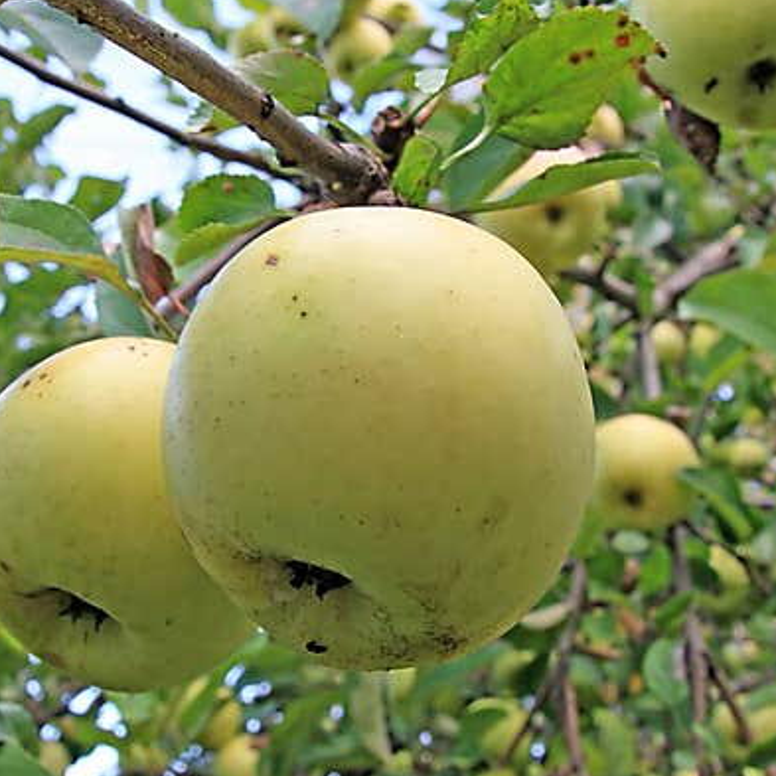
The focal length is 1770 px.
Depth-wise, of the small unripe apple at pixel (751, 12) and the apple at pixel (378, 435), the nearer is the apple.
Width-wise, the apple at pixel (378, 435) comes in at 0.071 m.
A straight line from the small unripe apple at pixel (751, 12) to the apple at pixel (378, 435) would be 0.244 m long.
